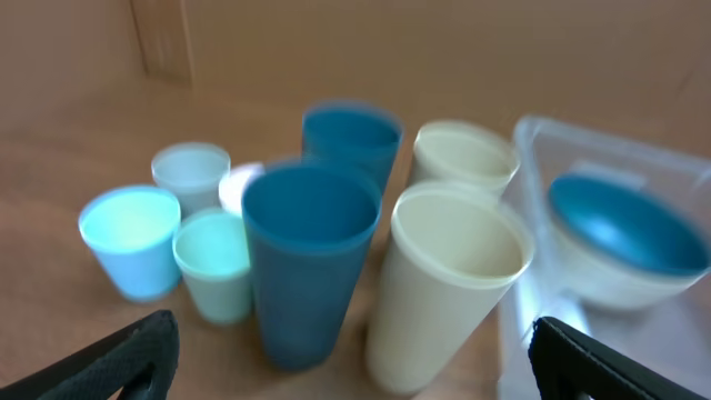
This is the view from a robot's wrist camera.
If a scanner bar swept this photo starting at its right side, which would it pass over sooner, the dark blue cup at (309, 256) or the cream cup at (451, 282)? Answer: the cream cup
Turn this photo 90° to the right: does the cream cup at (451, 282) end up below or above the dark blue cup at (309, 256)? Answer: below
